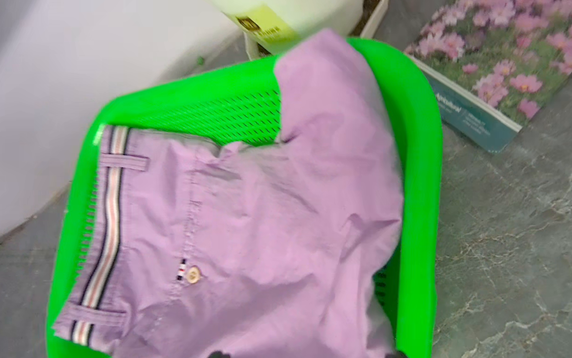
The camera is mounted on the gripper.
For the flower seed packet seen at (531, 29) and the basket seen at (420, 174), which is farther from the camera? Farther: the flower seed packet
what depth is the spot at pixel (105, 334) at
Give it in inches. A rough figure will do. Roughly 11 in from the viewpoint.
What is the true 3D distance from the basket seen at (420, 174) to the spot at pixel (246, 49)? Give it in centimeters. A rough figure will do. Close to 30 cm.
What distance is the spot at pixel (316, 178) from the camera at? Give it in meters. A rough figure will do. Maybe 0.19 m.
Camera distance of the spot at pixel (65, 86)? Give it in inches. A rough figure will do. Its depth is about 17 in.
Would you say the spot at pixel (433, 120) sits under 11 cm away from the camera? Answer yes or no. no
